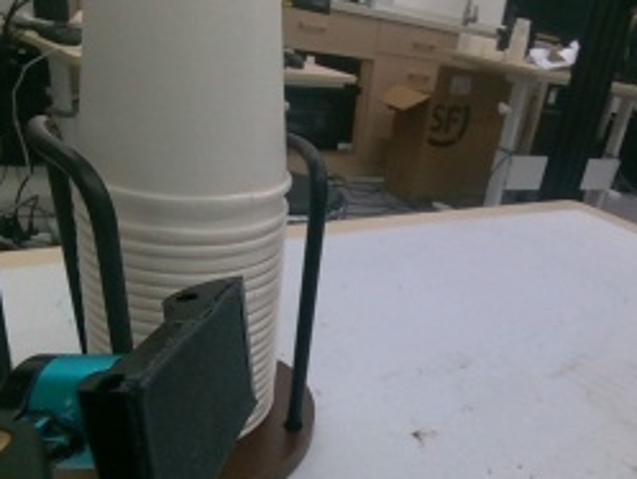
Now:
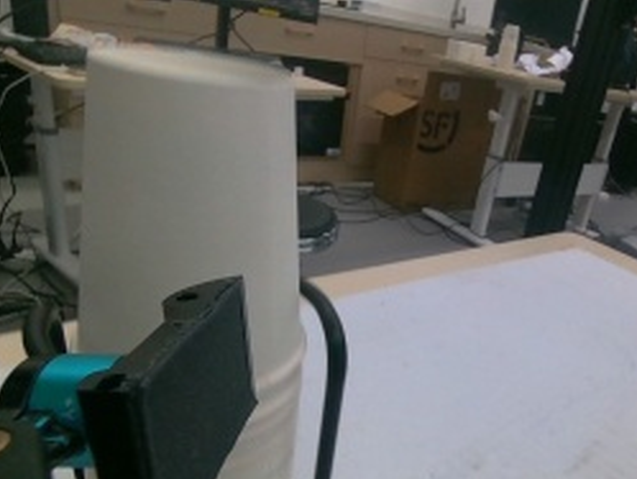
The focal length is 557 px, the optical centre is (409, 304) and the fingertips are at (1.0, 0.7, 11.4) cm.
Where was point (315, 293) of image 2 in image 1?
[303, 143]
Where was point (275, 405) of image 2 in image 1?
[261, 252]
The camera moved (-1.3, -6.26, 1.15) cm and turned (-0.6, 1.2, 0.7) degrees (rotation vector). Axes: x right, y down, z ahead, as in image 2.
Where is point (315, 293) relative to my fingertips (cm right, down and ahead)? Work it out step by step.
Same point in image 1: (303, 143)
Lens distortion: small
Corrected for the turn = (303, 143) rotated by (0.6, -1.2, -0.7) degrees = (289, 137)
Parallax in y = 137 - 293 = -156 px
Pixels from centre = 137 - 304 = -167 px
Depth = (focal length * move down - pixels from centre * move ahead) / parallax = (557 * (-6.26) - (-167) * 1.15) / (-156) = (-3486.82 - (-192.05)) / (-156) = -3294.77 / (-156) = 21.1 cm
Right of the camera = (x - centre x) * depth / focal length = (315 - 409) * 21.1 / 557 = -3.6 cm
Down from the camera = (y - centre y) * depth / focal length = (293 - 304) * 21.1 / 557 = -0.4 cm
Offset = (right, down, depth) - fingertips = (-3.6, -0.4, 21.1) - (1.0, 0.7, 11.4) = (-4.6, -1.1, 9.7) cm
If I closed now, would that point be between the fingertips? no
